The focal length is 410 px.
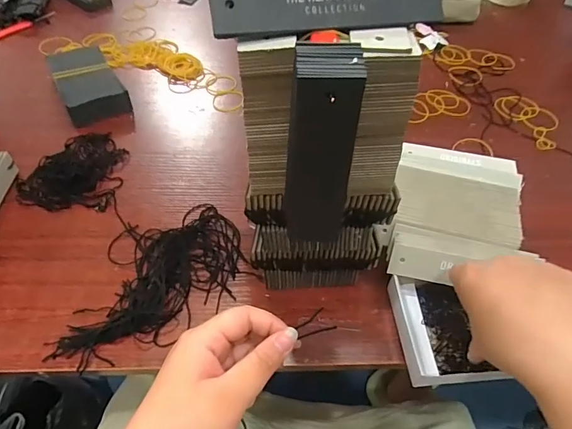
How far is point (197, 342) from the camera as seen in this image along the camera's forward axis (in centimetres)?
26.0

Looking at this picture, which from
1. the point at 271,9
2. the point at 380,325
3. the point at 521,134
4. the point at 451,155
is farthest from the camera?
the point at 521,134

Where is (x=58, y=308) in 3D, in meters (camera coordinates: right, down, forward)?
(-0.215, 0.089, 0.392)

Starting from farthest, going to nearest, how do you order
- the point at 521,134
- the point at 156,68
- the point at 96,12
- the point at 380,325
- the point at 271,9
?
the point at 96,12, the point at 156,68, the point at 521,134, the point at 380,325, the point at 271,9

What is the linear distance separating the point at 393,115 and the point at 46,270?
0.37m

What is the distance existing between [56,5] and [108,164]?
420 mm

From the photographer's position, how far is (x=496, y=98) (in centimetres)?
60.9

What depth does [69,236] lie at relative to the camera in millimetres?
442

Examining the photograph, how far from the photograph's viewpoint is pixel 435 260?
37.4 cm

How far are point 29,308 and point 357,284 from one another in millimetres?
318

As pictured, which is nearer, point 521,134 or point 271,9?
point 271,9

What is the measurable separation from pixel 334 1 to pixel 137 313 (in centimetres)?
29.6

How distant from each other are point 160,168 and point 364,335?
0.31 m

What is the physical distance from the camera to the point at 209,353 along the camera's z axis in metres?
0.26

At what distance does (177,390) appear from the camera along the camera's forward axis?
0.24 m

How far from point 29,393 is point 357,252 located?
35.35 inches

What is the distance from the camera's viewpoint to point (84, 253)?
0.43 metres

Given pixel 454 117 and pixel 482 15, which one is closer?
pixel 454 117

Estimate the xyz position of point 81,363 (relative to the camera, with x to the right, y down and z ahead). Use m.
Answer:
(-0.177, 0.128, 0.356)

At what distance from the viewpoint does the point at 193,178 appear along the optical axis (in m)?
0.50

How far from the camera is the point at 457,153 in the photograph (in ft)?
1.55

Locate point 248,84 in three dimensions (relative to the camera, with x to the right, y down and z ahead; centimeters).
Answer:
(-2.1, -7.4, 23.5)

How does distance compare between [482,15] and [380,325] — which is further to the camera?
[482,15]
